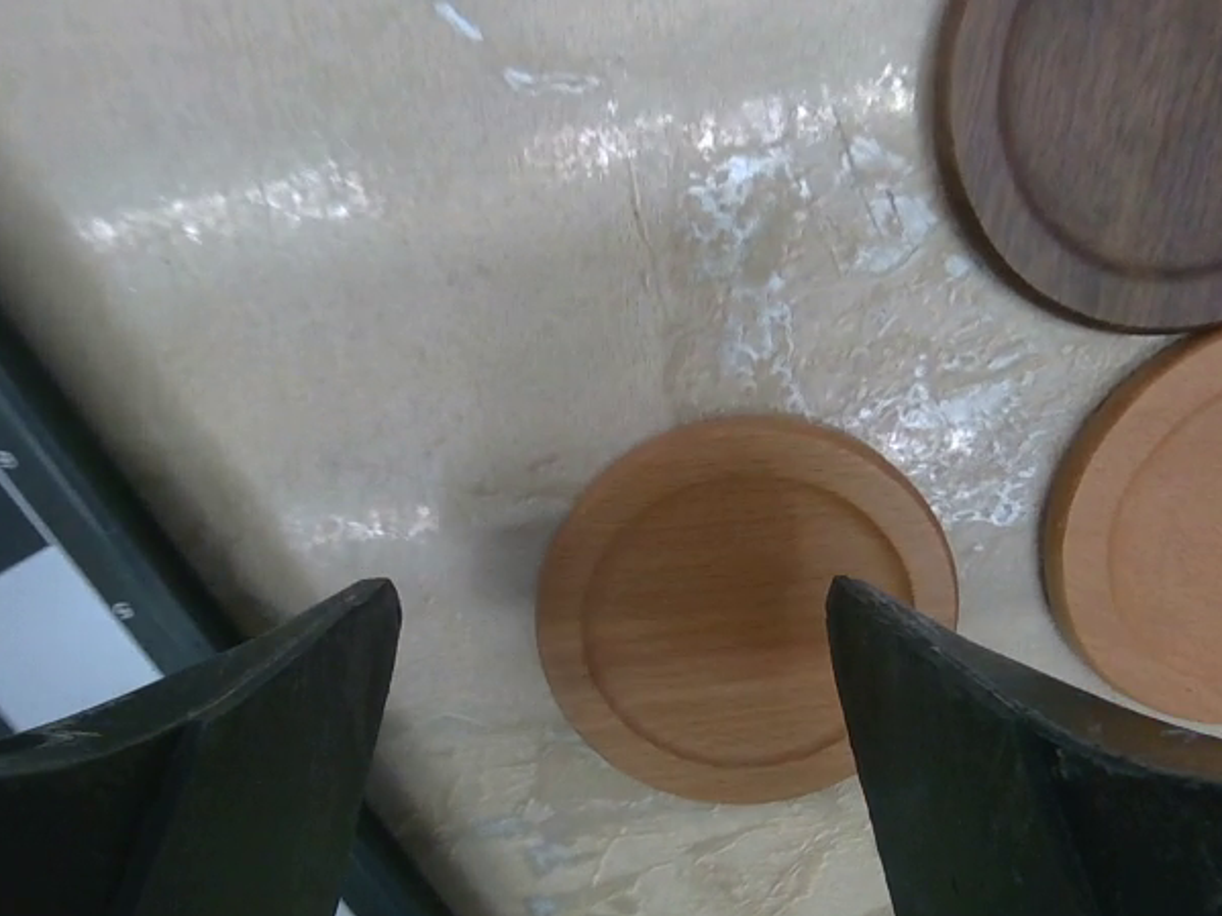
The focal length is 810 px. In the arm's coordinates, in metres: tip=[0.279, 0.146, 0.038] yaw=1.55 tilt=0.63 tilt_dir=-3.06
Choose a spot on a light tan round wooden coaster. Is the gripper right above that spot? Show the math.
Light tan round wooden coaster: pixel (690, 570)
Going straight down, the gripper lands at: (618, 563)
Gap right in the picture ≈ 0.015 m
Gap up in the picture ≈ -0.002 m
Picture right, in the arm's axes = (cos(yaw), sin(yaw)) = (cos(1.55), sin(1.55)) = (0.021, 1.000)
Picture up, in the arm's axes = (-sin(yaw), cos(yaw)) = (-1.000, 0.021)
Move = gap right · picture right + gap up · picture up = 0.015 · (0.021, 1.000) + (-0.002) · (-1.000, 0.021) = (0.002, 0.015) m
New position = tip + move = (0.279, 0.146) + (0.002, 0.015) = (0.281, 0.161) m
Length of the move = √(0.002² + 0.015²) = 0.015 m
Lined up (within 0.02 m)? 0.015 < 0.02, so yes
